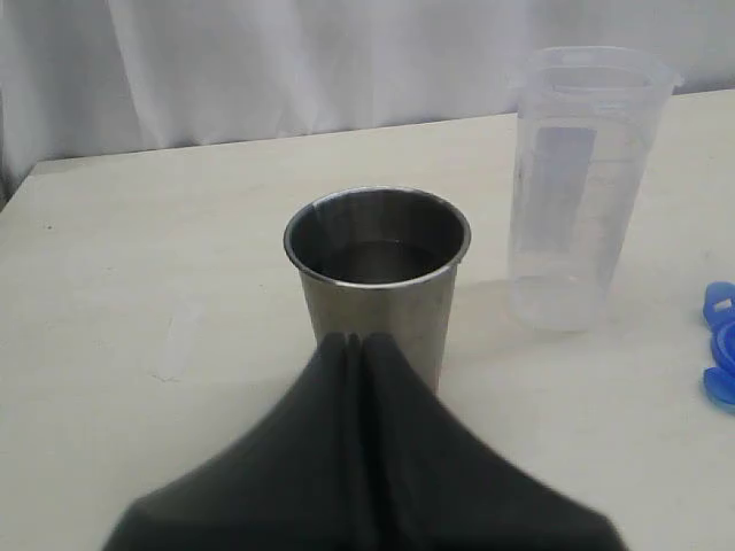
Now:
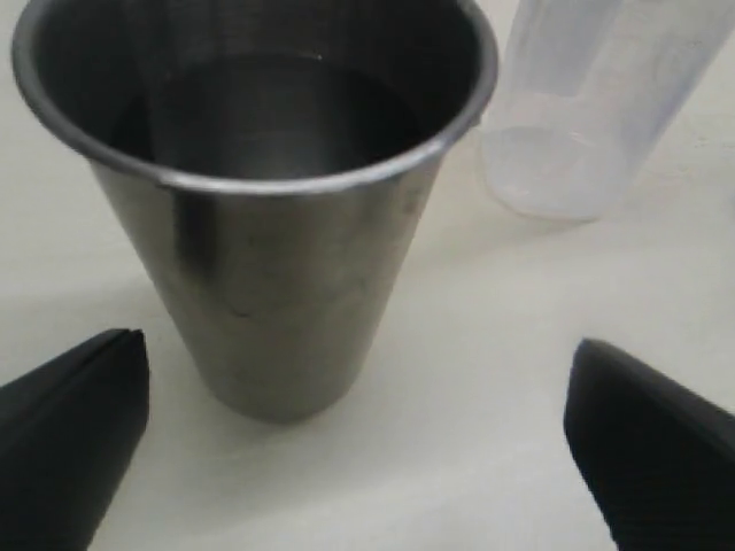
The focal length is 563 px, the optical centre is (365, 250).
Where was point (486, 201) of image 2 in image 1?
[514, 322]
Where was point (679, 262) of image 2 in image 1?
[647, 357]
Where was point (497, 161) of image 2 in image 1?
[516, 295]
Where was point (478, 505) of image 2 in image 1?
hidden
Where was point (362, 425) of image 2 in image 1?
hidden
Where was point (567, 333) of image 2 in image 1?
[568, 400]
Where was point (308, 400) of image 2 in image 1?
hidden
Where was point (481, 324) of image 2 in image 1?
[510, 394]
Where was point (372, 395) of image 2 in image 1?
hidden
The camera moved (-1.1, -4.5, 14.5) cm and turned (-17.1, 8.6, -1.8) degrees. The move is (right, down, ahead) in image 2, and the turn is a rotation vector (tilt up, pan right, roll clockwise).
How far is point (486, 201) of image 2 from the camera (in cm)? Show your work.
Same point in image 1: (514, 322)
Lens distortion: small
With the camera's turn undone = (514, 322) rotated by (17.1, -8.6, 1.8) degrees = (427, 156)
Shift in x = 427 - 486 = -59 px
Pixels from centre = 427 - 365 = 62 px
Depth = (focal length * move right - pixels from centre * move ahead) / shift = (563 * (-1.1) - 62 * 14.5) / (-59) = (-619.3 - 899) / (-59) = -1518.3 / (-59) = 25.7 cm
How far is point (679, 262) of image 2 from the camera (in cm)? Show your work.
Same point in image 1: (647, 357)
Lens distortion: small
With the camera's turn undone = (647, 357) rotated by (17.1, -8.6, 1.8) degrees = (544, 193)
Shift in x = 544 - 679 = -135 px
Pixels from centre = 544 - 365 = 179 px
Depth = (focal length * move right - pixels from centre * move ahead) / shift = (563 * (-1.1) - 179 * 14.5) / (-135) = (-619.3 - 2595.5) / (-135) = -3214.8 / (-135) = 23.8 cm
